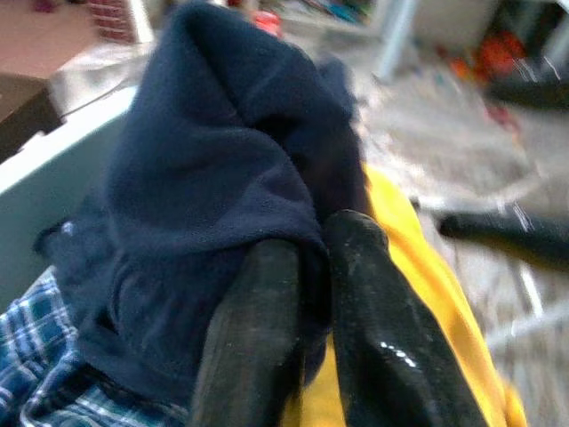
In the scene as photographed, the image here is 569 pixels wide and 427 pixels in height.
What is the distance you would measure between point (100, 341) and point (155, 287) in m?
0.09

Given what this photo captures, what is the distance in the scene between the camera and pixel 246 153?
9.1cm

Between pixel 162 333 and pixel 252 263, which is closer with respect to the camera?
pixel 252 263

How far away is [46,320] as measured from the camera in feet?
0.68

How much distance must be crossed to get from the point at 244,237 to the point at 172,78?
1.69 inches

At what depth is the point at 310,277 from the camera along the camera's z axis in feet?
0.26

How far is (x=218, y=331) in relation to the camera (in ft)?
0.20

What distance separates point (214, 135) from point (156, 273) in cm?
4.0

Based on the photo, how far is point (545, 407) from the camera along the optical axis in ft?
2.62

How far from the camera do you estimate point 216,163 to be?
9.2 centimetres

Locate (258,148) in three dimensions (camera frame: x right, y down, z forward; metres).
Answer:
(-0.008, -0.017, 0.091)

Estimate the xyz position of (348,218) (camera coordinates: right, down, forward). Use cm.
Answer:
(1.3, 0.1, 8.2)

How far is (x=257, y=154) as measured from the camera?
0.298ft

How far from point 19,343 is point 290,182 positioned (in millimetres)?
200

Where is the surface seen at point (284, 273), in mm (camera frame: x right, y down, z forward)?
(-1, 11, 67)

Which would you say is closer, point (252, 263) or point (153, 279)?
point (252, 263)

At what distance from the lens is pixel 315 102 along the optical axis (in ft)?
0.32

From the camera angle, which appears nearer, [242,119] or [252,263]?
[252,263]

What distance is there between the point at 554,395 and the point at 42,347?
3.310ft

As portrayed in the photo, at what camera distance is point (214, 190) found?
0.09m
